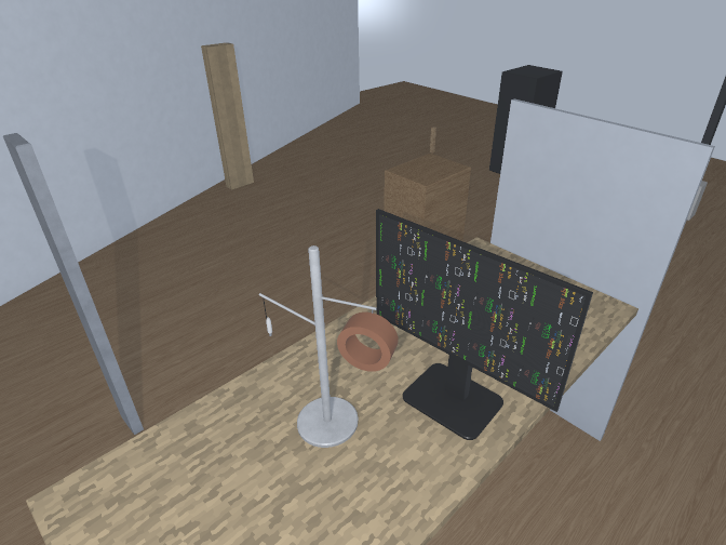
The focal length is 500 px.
closer to viewer pixel 440,387 vs pixel 513,327 - pixel 513,327
pixel 395,237 / the monitor located at 475,322 distance - 10.4 in
nearest to cam (pixel 192,395|the monitor located at 475,322) - the monitor located at 475,322
camera range to pixel 455,363 - 47.9 in
pixel 359,351 depth from viewpoint - 40.2 in
distance pixel 455,363 to pixel 192,395 - 60.9 in
estimated depth of pixel 455,250 - 41.3 in
pixel 395,237 depth from viewpoint - 45.4 in
